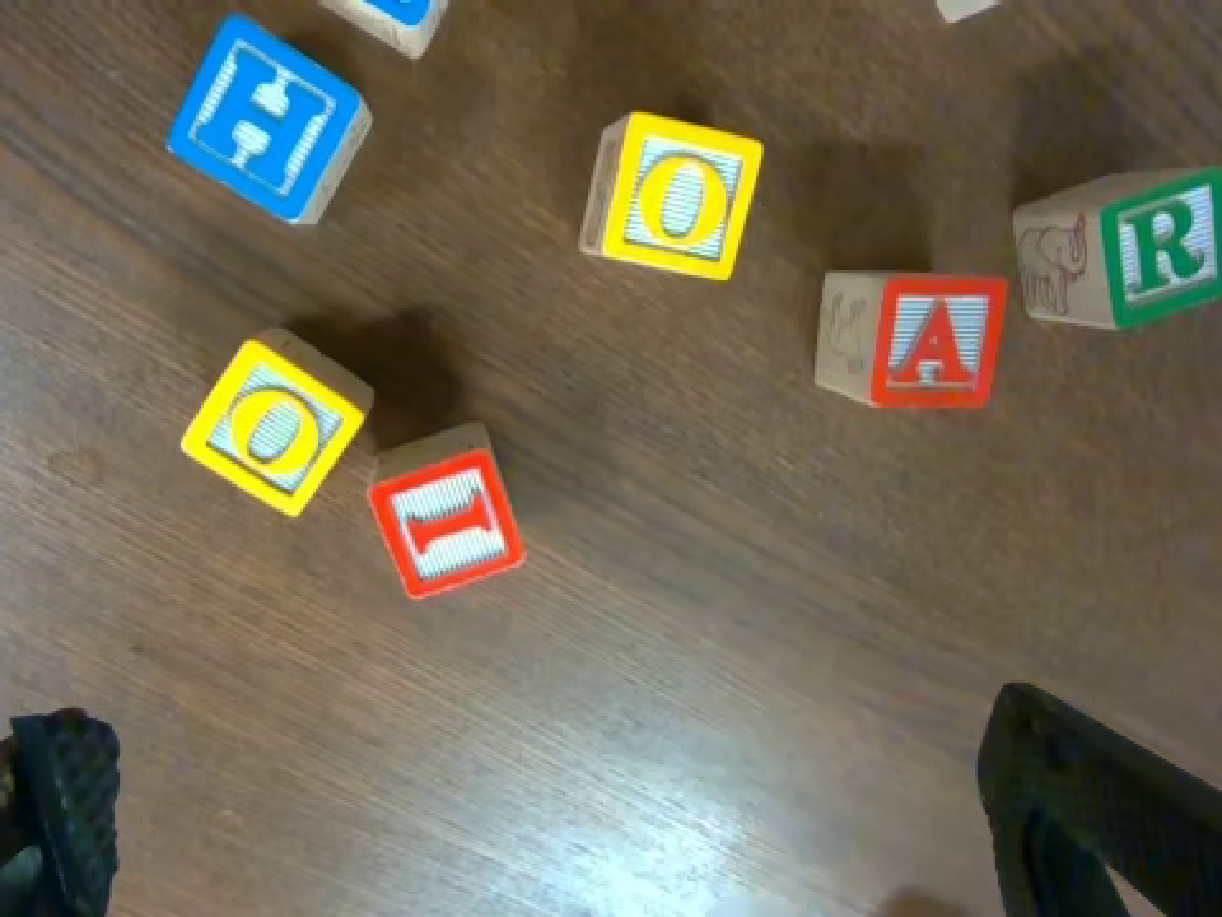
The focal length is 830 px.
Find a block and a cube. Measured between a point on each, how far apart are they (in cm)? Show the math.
Block: pixel (678, 169), depth ≈ 17.6 cm
Cube: pixel (1123, 240), depth ≈ 18.8 cm
Gap in the image plane ≈ 10.5 cm
Depth gap = 18.8 - 17.6 = 1.2 cm
Total distance = sqrt(gap in the image plane^2 + depth gap^2) = sqrt(10.5^2 + 1.2^2) = 10.6 cm
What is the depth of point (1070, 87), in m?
0.208
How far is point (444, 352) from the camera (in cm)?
21.1
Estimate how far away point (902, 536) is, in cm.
23.6
